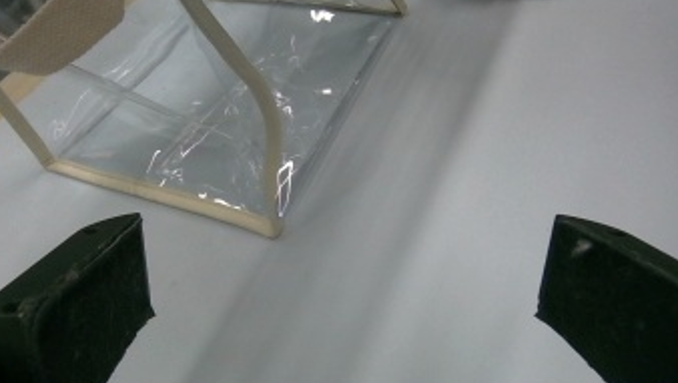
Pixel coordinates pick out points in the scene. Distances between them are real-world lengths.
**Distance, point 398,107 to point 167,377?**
23.1 cm

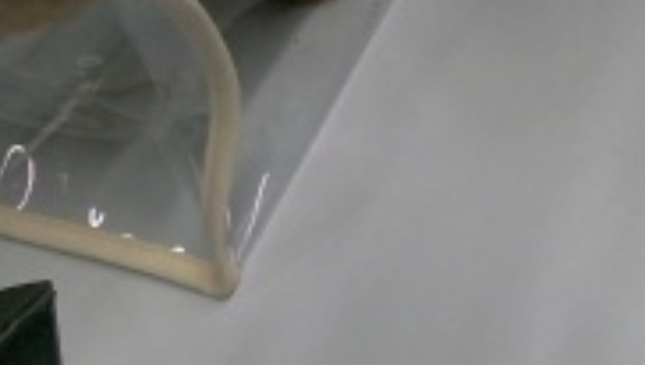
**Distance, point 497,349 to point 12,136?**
22.3 cm

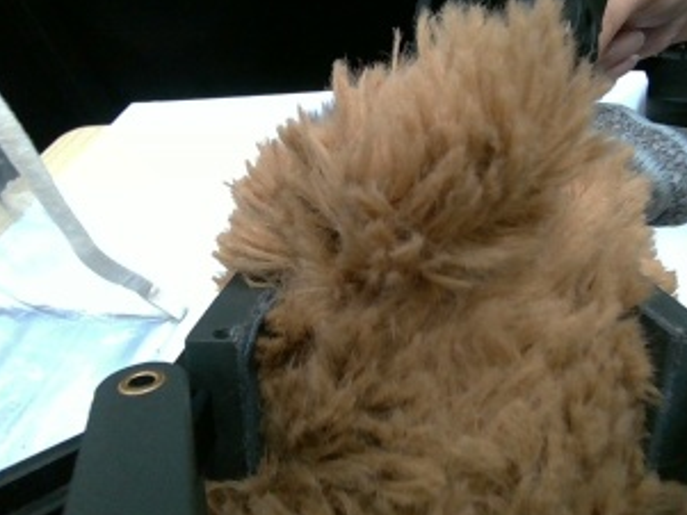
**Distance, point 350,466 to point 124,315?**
28.2 cm

